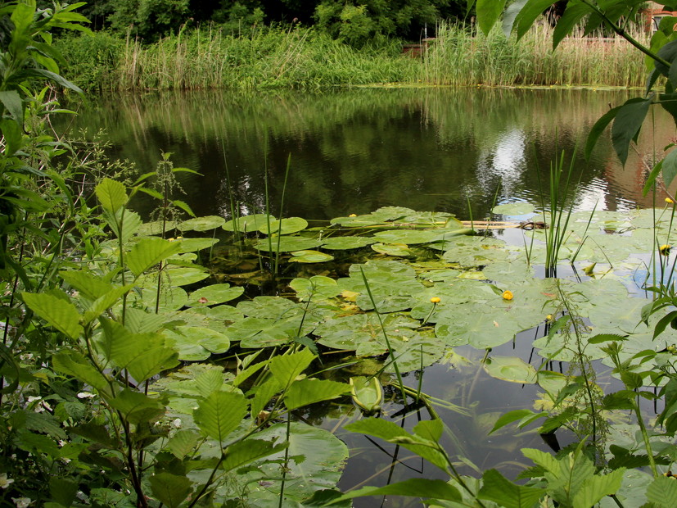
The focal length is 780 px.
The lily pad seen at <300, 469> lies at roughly 4.7 ft from the camera.
